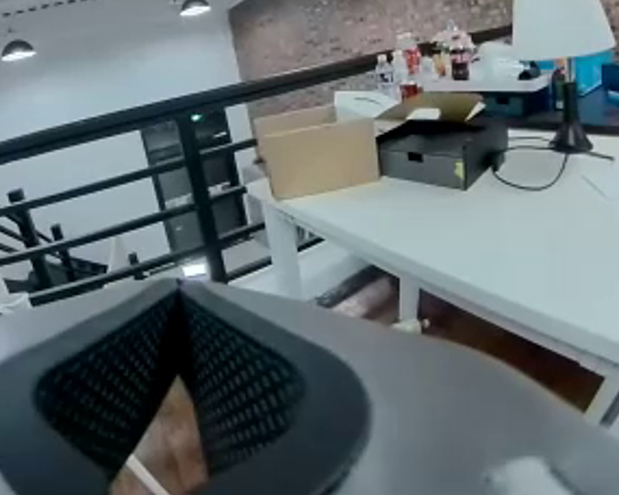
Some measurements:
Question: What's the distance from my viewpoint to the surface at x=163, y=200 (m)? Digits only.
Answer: 6.436

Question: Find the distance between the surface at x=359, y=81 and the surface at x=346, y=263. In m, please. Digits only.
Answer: 3.344

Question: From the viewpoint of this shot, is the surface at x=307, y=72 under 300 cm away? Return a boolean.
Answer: true

